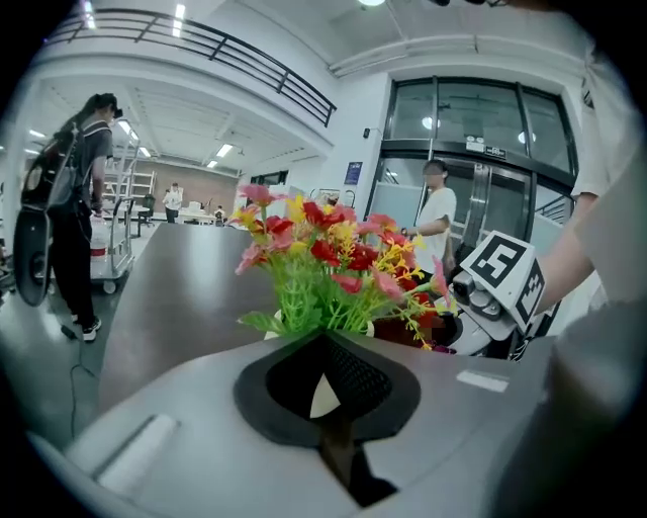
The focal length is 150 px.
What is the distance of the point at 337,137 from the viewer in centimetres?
286.5

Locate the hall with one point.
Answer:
(72, 201)

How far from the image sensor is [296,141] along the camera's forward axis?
2.608m

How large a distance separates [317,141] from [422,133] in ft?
6.830

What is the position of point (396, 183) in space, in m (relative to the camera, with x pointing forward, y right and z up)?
(2.539, 1.380, 1.377)

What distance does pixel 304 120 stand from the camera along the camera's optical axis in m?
2.237

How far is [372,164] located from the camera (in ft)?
8.289

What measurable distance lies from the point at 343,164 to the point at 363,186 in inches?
28.72

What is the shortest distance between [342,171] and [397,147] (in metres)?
1.176

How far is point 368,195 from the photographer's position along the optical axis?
274.9 cm

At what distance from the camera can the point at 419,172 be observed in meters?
2.252

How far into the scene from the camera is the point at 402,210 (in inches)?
97.56

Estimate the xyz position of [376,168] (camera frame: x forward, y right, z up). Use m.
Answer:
(2.676, 1.054, 1.749)

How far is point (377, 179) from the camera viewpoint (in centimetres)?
274.8

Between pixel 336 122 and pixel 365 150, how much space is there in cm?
124.5
